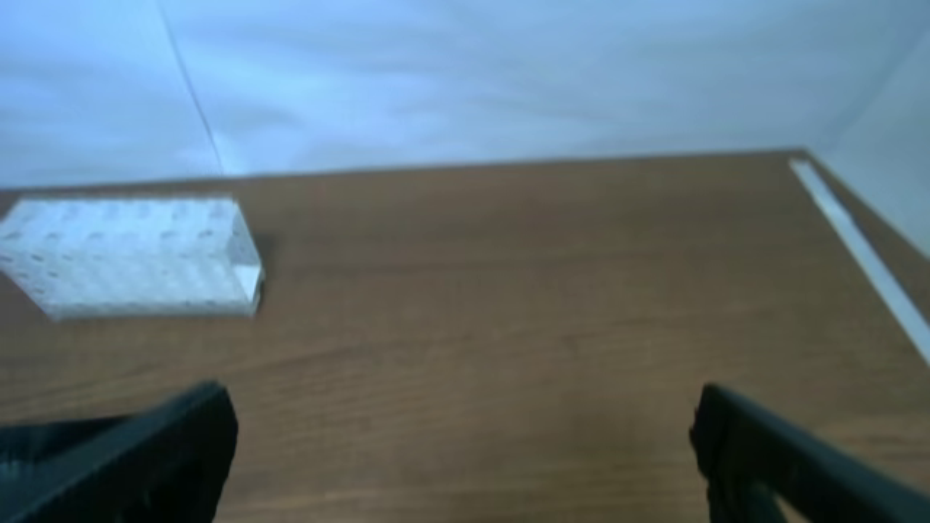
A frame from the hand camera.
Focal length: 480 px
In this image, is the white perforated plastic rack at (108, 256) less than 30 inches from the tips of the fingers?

Yes.

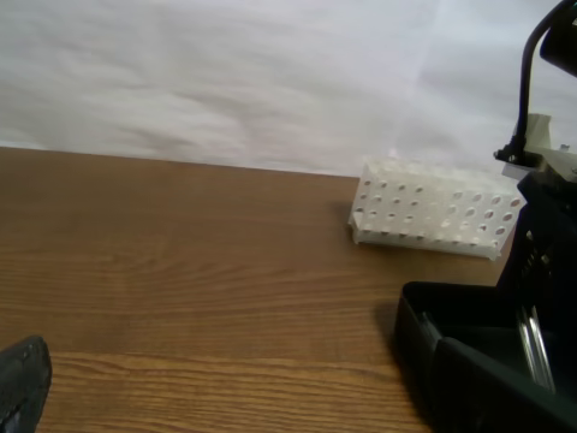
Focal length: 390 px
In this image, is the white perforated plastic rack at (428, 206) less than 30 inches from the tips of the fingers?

Yes.

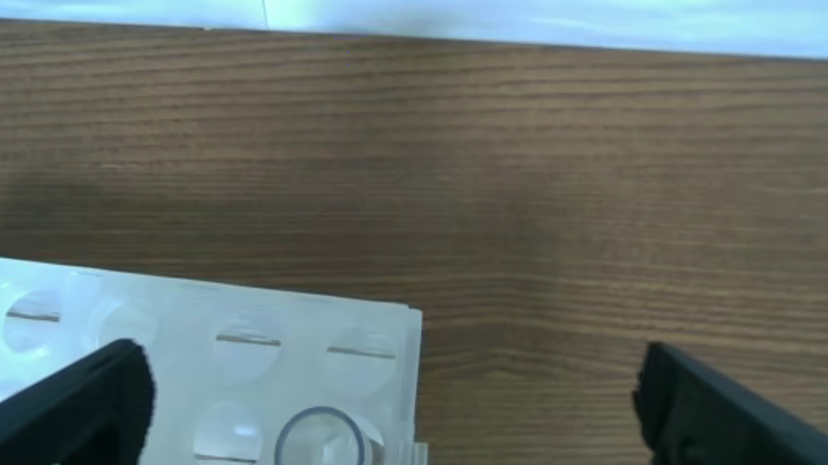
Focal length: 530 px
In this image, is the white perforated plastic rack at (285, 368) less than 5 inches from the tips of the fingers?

Yes.

